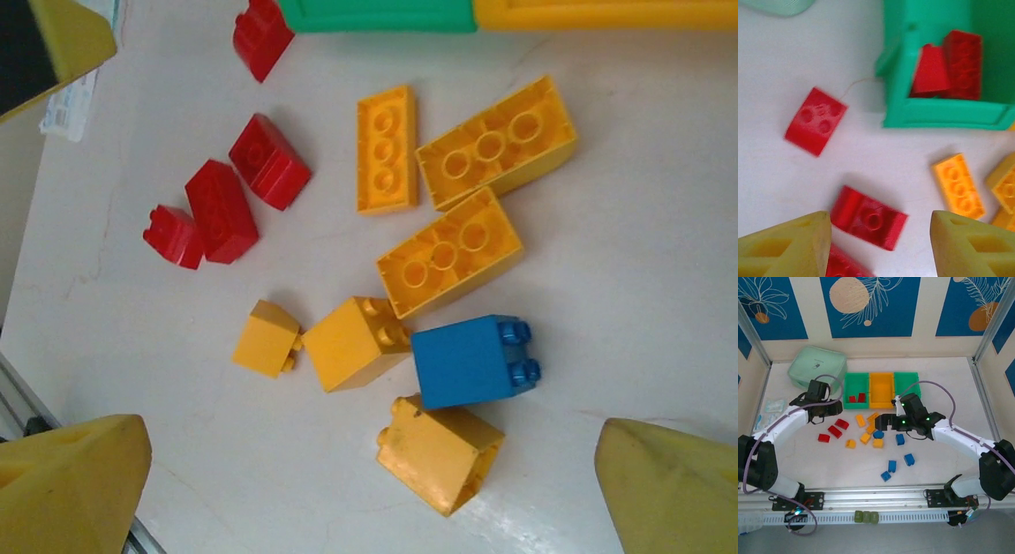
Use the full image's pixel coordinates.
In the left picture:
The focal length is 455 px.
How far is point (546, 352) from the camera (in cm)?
19.1
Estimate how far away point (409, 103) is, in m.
0.230
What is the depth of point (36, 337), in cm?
49.3
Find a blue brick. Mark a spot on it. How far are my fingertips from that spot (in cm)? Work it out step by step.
Where the fingertips would meet: at (373, 438), depth: about 9.4 cm
Blue brick: at (466, 360), depth: about 17.8 cm
Forward = object depth - fingertip depth = 17.8 - 9.4 = 8.4 cm
Right of the fingertips: about 3.8 cm
Down from the fingertips: about -0.1 cm
Total distance = sqrt(forward^2 + right^2 + down^2) = sqrt(8.4^2 + 3.8^2 + (-0.1)^2) = 9.2 cm
